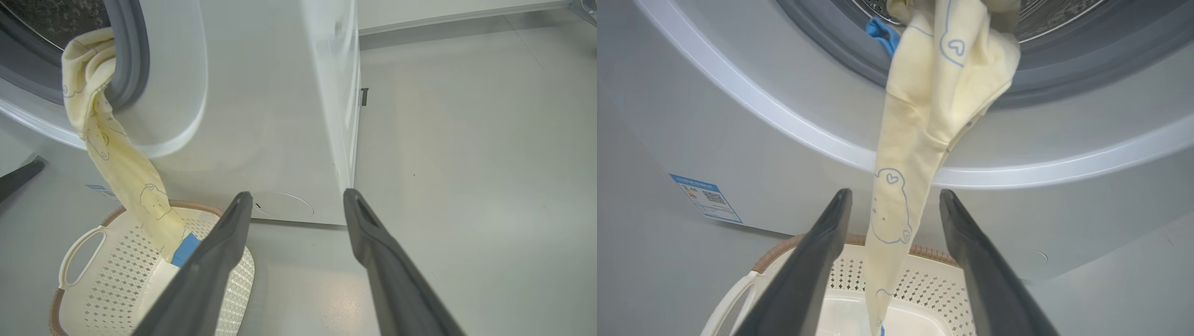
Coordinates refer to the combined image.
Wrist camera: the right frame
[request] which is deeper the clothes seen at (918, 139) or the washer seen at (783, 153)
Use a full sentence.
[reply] Seen from the camera, of the clothes seen at (918, 139) and the washer seen at (783, 153) the further one is the washer.
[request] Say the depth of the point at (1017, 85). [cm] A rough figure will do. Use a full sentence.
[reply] From where the picture was taken, the point at (1017, 85) is about 17 centimetres away.
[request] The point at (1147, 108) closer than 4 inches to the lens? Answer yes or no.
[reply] No.
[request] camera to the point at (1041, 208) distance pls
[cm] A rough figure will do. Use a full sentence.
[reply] The point at (1041, 208) has a depth from the camera of 25 centimetres.
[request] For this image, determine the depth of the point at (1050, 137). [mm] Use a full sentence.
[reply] The z-distance from the camera to the point at (1050, 137) is 206 millimetres.
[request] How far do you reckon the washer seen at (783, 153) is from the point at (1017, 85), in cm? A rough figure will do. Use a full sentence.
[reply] The straight-line distance between the washer seen at (783, 153) and the point at (1017, 85) is 20 centimetres.
